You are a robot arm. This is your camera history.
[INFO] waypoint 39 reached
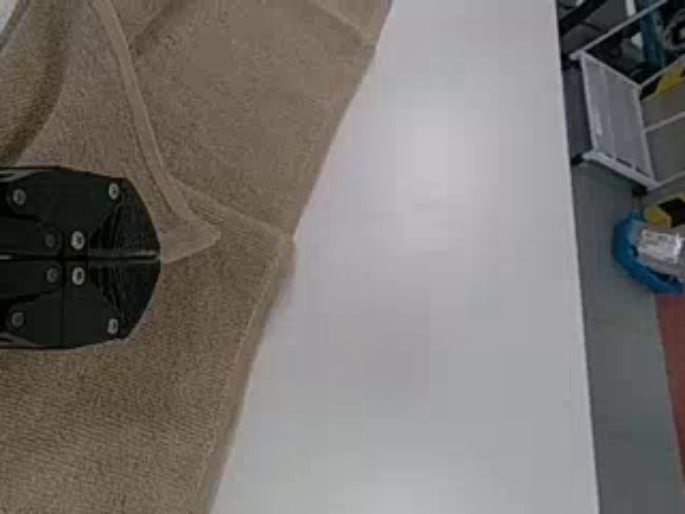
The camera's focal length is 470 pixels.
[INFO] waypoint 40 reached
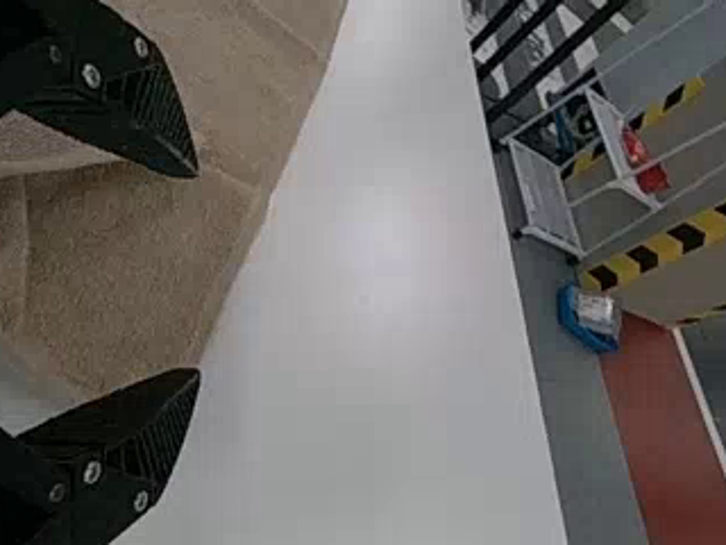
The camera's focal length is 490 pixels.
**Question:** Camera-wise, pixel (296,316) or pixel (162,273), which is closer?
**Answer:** pixel (162,273)

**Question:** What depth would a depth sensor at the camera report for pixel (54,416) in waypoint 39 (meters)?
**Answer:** 0.208 m

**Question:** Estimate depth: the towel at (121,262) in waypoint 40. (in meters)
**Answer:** 0.273 m

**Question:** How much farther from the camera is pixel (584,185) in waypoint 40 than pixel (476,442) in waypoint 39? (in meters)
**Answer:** 2.107 m

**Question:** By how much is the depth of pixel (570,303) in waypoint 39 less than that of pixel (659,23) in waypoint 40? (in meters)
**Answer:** 1.890 m

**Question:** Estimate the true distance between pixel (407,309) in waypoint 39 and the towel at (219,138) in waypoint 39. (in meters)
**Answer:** 0.169 m

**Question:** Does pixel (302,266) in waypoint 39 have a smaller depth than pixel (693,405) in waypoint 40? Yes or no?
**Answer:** yes

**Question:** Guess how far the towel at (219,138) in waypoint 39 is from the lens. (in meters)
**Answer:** 0.290 m

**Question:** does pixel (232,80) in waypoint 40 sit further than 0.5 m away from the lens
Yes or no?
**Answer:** no

